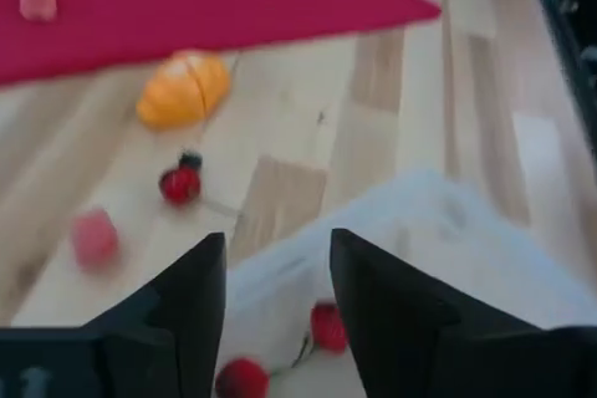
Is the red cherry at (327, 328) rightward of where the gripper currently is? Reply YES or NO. YES
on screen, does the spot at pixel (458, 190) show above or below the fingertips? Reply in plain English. The spot at pixel (458, 190) appears above the fingertips in the image.
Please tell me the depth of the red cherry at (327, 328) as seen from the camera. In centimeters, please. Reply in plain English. The red cherry at (327, 328) lies at roughly 18.6 centimetres from the camera.
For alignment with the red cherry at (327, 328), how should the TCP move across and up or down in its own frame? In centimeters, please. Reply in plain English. To center the red cherry at (327, 328) on the tool axis, the gripper moves 3.1 centimetres right and 7.4 centimetres down.
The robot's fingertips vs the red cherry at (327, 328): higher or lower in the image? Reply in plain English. The robot's fingertips are higher in the image.
